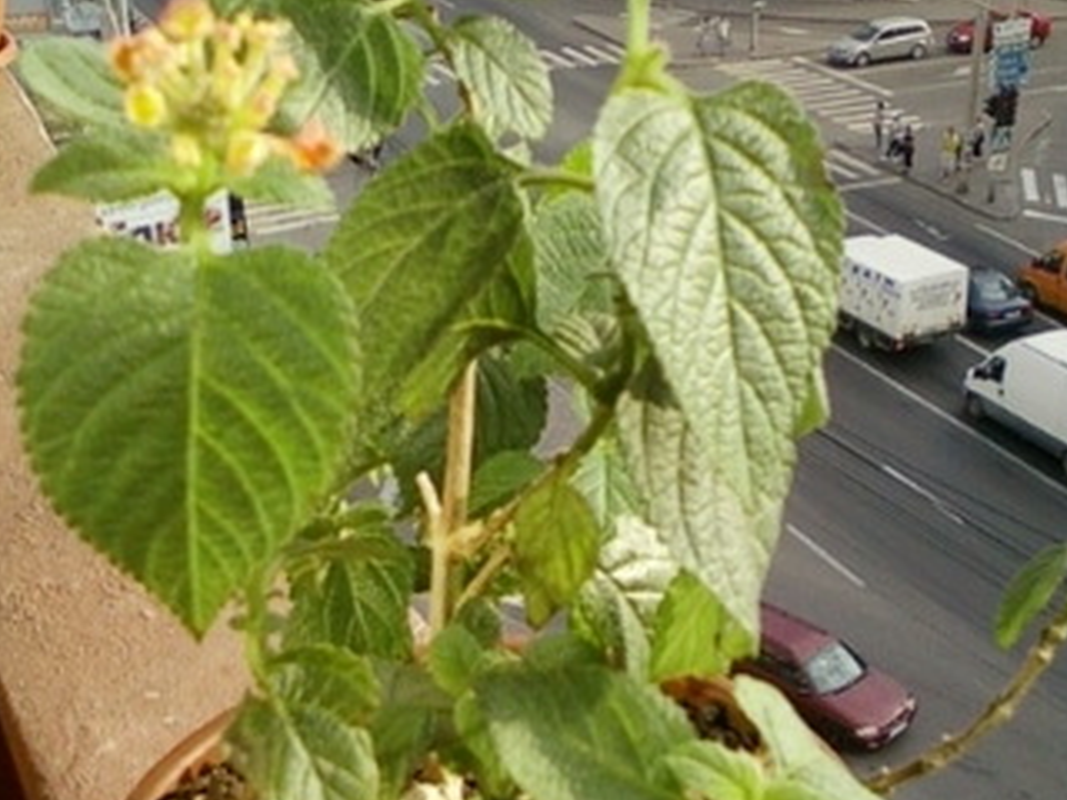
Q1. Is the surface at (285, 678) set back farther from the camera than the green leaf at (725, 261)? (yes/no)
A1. Yes

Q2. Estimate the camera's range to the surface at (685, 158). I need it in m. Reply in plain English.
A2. In this image, the depth of the surface at (685, 158) is roughly 0.486 m.

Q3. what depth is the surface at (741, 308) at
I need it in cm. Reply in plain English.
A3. Along the camera's viewing axis, the surface at (741, 308) is 48.3 cm out.

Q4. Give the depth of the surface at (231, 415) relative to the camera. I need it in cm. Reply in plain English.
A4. The camera is separated from the surface at (231, 415) by 46.4 cm.

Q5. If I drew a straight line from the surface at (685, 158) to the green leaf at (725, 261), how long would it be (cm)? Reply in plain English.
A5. The distance of the surface at (685, 158) from the green leaf at (725, 261) is about 2.0 cm.

